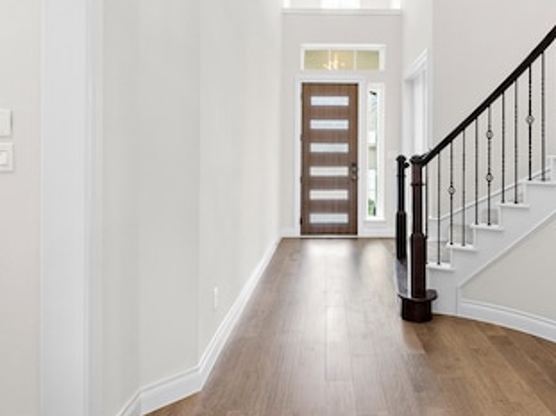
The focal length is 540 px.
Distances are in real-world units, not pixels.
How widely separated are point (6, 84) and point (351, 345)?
7.31ft

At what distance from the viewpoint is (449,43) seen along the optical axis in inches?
175

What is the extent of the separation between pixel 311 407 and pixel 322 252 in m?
3.69

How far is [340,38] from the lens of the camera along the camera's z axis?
6.83 meters

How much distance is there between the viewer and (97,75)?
1.92m

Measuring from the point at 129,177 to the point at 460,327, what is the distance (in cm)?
230

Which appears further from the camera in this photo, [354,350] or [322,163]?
[322,163]

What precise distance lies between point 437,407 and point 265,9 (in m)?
4.26

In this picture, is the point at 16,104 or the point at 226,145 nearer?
the point at 16,104

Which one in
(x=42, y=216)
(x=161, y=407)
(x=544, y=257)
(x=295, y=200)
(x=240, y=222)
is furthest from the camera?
(x=295, y=200)

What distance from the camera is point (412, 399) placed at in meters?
2.51

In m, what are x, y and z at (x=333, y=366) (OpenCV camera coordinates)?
(0.31, 0.83, 2.93)

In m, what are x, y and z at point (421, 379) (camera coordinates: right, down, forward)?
(0.73, 0.84, 2.72)

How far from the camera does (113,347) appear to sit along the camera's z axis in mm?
2200

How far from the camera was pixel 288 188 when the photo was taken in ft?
23.1

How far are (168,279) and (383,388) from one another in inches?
44.8

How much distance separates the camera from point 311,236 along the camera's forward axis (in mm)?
7145

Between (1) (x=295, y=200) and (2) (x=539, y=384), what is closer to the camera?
(2) (x=539, y=384)

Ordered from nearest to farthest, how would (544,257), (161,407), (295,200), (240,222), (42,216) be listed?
1. (42,216)
2. (161,407)
3. (544,257)
4. (240,222)
5. (295,200)

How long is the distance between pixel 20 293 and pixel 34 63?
0.87 meters

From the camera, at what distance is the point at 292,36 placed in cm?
688

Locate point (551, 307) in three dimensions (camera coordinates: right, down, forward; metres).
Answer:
(1.63, 0.59, 3.09)

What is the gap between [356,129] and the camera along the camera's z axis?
702cm
